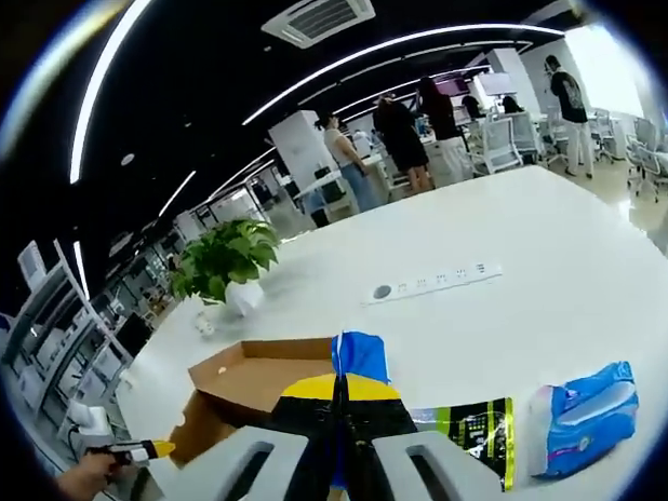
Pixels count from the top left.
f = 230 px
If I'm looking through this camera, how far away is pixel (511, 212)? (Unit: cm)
approximately 47.7 cm
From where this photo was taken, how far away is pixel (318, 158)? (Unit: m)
approximately 5.367 m
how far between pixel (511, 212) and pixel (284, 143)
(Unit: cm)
approximately 583.8 cm
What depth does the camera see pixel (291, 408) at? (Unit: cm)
approximately 7.2 cm
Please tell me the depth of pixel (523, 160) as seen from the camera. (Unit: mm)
approximately 1869 mm
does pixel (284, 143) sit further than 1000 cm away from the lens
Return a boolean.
false
